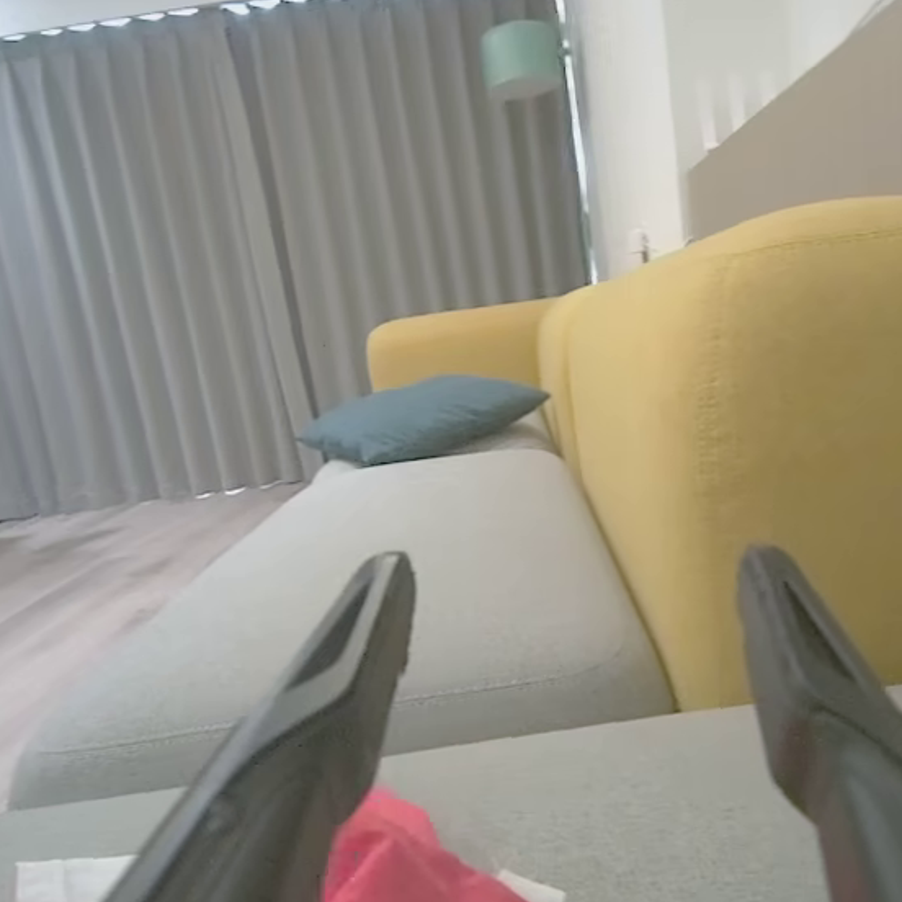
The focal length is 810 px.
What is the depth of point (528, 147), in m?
3.597
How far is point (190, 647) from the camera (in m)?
0.754
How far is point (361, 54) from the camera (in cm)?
346.8
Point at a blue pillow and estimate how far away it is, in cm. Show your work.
Location: (407, 424)
Edge pixels: (314, 449), (538, 389)
Apparent size = sqrt((538 - 314)**2 + (449 - 389)**2) = 232 px
Physical size ~ 53.4 cm
Distance = focal length * physical size / apparent size = 810 * 53.4 / 232 = 186.4 cm
